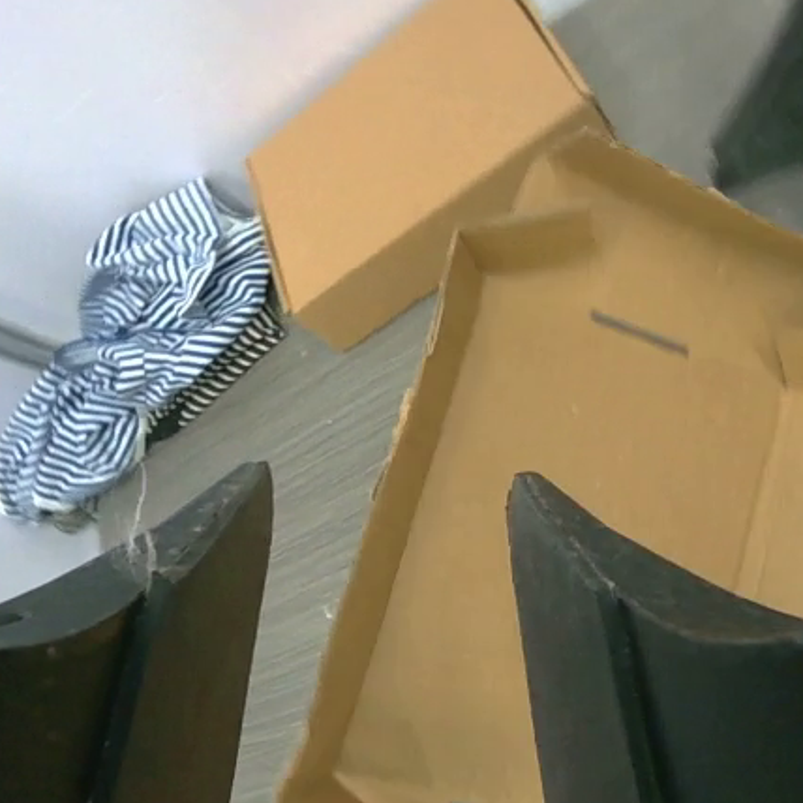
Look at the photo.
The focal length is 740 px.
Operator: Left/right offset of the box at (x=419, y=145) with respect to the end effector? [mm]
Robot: right 19 millimeters
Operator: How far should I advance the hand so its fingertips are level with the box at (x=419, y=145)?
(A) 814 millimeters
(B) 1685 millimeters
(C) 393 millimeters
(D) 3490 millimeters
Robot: (C)
